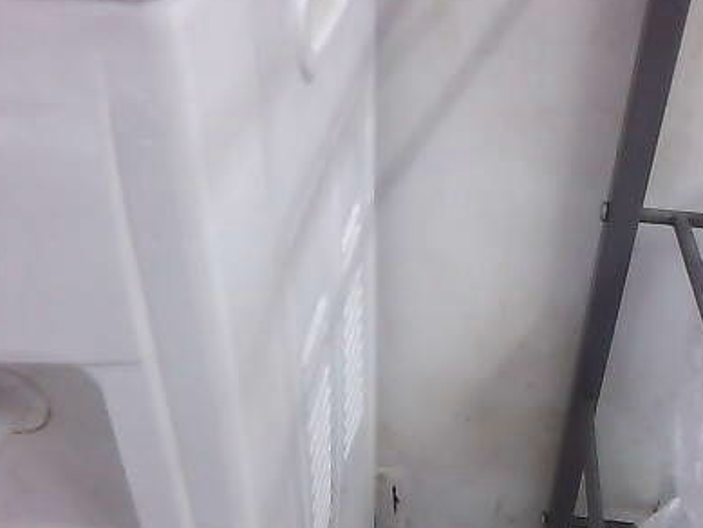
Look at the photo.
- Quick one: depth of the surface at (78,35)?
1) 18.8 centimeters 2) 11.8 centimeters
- 1) 18.8 centimeters
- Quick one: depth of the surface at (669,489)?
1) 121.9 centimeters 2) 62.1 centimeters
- 2) 62.1 centimeters
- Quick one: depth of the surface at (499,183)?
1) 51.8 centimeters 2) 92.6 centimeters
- 1) 51.8 centimeters
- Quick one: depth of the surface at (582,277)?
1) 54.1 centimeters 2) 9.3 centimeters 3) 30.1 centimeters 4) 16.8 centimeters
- 1) 54.1 centimeters
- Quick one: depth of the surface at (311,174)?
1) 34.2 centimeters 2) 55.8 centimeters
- 1) 34.2 centimeters
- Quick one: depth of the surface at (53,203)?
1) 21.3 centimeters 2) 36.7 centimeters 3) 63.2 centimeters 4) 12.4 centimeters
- 1) 21.3 centimeters
